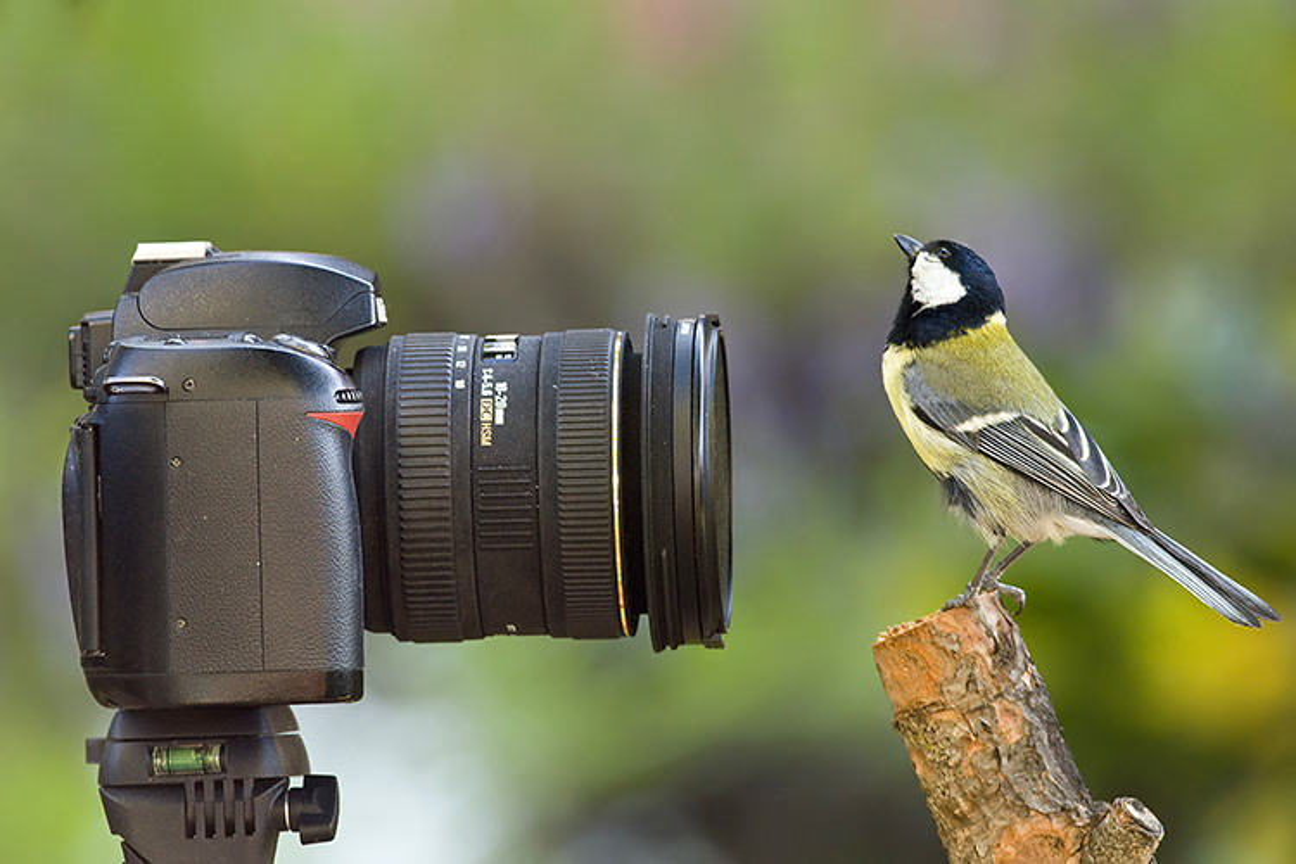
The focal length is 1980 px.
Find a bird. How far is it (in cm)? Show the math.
Location: (1013, 434)
Opposite edges: (895, 237), (1241, 624)
Size in pixels = sqrt((1241 - 895)^2 + (624 - 237)^2) = 519 px
Physical size ≈ 14.0 cm
Distance from the camera = focal length * physical size / size in pixels = 1980 * 14.0 / 519 = 53.4 cm
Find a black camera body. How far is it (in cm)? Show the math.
Location: (220, 486)
Opposite edges: (203, 704), (237, 254)
Size in pixels = sqrt((237 - 203)^2 + (704 - 254)^2) = 451 px
Physical size ≈ 10.3 cm
Distance from the camera = focal length * physical size / size in pixels = 1980 * 10.3 / 451 = 45.2 cm
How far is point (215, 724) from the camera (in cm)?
46.6
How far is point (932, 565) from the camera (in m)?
0.694
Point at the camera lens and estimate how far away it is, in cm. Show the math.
Location: (548, 484)
Opposite edges: (358, 491), (728, 477)
Size in pixels = sqrt((728 - 358)^2 + (491 - 477)^2) = 370 px
Physical size ≈ 9.5 cm
Distance from the camera = focal length * physical size / size in pixels = 1980 * 9.5 / 370 = 50.8 cm
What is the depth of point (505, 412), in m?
0.513
